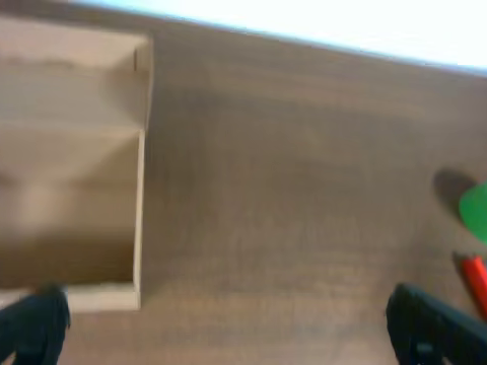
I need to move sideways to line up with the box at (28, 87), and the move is 20.5 cm left.
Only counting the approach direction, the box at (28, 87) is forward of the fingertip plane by 26.8 cm.
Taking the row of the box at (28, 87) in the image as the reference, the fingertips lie below it.
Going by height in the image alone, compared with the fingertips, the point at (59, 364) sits lower.
